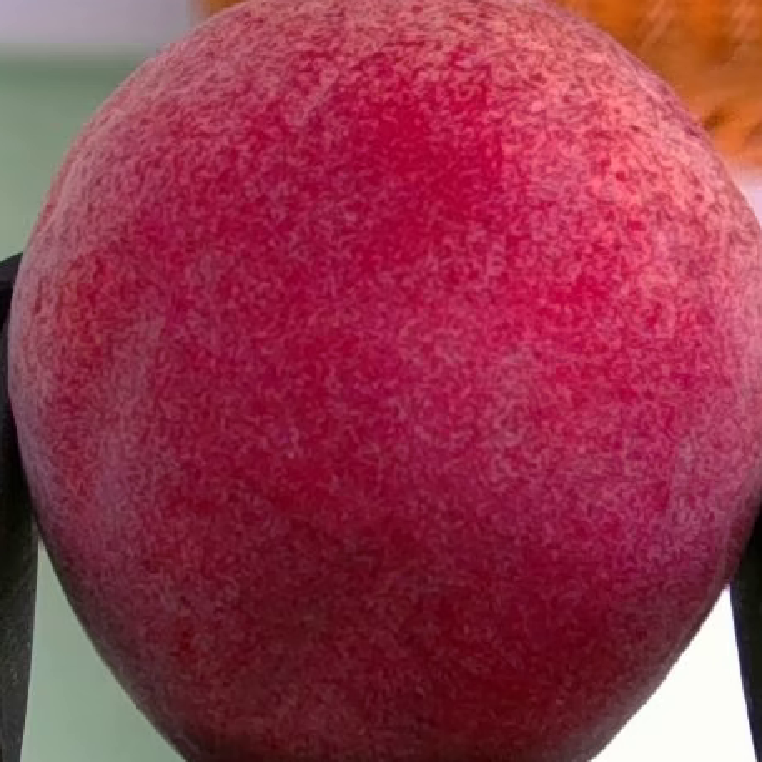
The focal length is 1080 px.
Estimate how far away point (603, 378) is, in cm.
7.7
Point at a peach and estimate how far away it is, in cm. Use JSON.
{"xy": [395, 406], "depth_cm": 7.5}
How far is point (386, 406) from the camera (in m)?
0.075
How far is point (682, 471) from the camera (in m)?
0.080
